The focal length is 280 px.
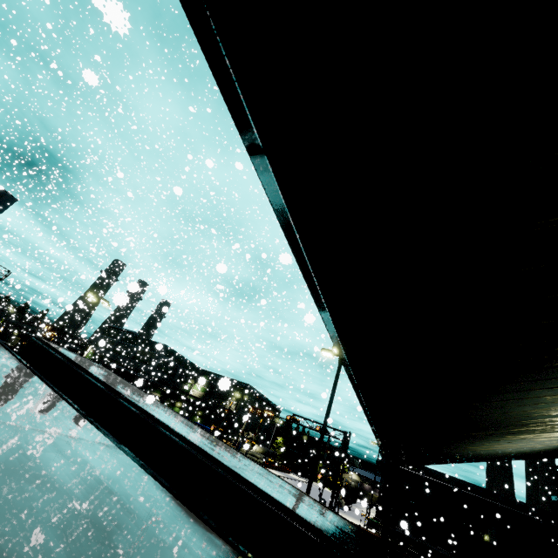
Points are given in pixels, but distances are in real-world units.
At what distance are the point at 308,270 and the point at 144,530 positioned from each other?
1.82 metres

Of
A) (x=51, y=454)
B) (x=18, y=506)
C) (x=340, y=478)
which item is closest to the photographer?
(x=18, y=506)

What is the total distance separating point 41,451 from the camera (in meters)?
1.78

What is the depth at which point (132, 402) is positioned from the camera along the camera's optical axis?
5.77 m

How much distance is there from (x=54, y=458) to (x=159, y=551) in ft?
3.07

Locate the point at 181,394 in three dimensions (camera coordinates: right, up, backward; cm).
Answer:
(-2472, -2937, -7094)

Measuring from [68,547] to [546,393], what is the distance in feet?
19.8

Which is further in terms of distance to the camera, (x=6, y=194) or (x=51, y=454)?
(x=6, y=194)

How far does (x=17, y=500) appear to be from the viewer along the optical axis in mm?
1239

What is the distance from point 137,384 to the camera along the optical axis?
24.6ft

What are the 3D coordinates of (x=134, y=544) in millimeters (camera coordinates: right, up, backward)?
(-711, -1308, -1375)

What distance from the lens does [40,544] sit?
3.54 ft

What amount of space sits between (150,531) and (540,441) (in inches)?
417

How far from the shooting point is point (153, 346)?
6762 centimetres

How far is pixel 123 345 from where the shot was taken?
71438 mm

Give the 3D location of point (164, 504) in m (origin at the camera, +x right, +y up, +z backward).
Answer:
(-0.81, -1.59, -1.97)

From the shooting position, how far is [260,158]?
1421mm

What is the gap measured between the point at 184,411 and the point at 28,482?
71.1 metres

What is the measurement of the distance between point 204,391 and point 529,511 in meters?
65.5

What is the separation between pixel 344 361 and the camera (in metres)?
3.42

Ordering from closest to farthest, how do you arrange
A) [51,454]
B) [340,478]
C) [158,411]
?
1. [51,454]
2. [158,411]
3. [340,478]

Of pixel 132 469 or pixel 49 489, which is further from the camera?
pixel 132 469
